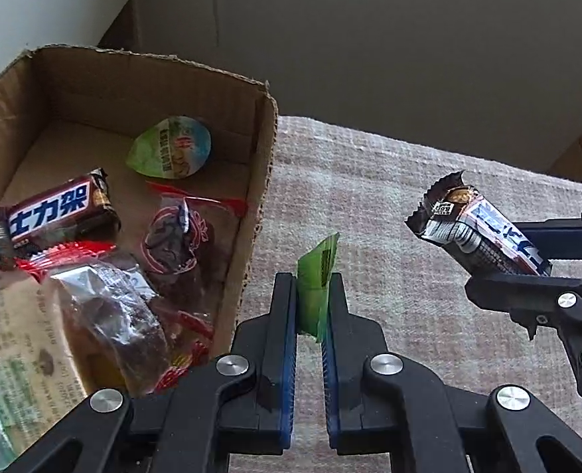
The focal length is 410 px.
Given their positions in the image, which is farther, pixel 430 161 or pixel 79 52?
pixel 430 161

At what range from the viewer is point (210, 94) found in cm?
21.6

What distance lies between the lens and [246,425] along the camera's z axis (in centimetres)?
7.3

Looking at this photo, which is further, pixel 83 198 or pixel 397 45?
pixel 397 45

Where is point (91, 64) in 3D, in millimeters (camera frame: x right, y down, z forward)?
(-121, -98, 208)

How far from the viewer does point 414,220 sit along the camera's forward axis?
0.540ft

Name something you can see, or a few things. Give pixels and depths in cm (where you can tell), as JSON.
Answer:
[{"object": "cardboard box", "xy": [250, 221]}, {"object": "bar", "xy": [482, 234], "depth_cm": 15.4}, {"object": "small green snack packet", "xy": [318, 278], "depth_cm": 11.2}]

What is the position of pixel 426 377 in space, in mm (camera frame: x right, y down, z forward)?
(27, 30, 78)

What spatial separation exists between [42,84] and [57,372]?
182 millimetres

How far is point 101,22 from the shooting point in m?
0.451

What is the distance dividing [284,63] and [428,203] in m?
0.567

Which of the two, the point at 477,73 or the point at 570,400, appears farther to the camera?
the point at 477,73

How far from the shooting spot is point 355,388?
80mm

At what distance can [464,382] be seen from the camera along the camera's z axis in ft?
0.711

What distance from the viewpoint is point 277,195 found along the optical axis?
25.2 cm

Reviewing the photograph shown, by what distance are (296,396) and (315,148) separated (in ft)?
0.523

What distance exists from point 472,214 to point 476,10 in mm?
547

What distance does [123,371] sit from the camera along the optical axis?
15.2 centimetres
